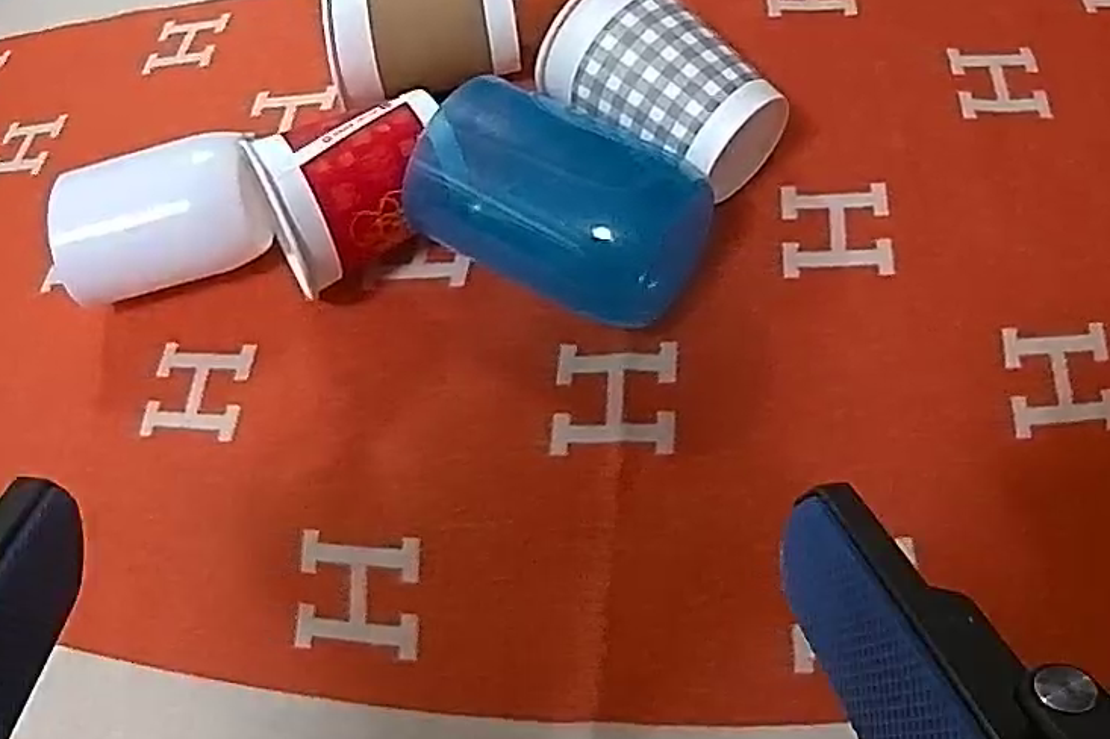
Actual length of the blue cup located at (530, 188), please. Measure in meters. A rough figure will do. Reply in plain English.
The longest visible dimension of the blue cup located at (530, 188) is 0.11 meters.
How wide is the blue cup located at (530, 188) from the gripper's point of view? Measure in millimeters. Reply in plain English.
Measured across, the blue cup located at (530, 188) comes to 67 millimeters.
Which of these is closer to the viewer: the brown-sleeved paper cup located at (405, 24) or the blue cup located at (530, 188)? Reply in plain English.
The nearer to the camera, of the brown-sleeved paper cup located at (405, 24) and the blue cup located at (530, 188), is the blue cup.
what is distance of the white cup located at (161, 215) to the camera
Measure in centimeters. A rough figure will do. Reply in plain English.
Relative to the camera, the white cup located at (161, 215) sits at a depth of 39 centimeters.
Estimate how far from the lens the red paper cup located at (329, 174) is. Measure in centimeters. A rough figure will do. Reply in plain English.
The red paper cup located at (329, 174) sits 36 centimeters from the camera.
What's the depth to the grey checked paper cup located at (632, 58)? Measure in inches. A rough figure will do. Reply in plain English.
The distance between the lens and the grey checked paper cup located at (632, 58) is 14 inches.
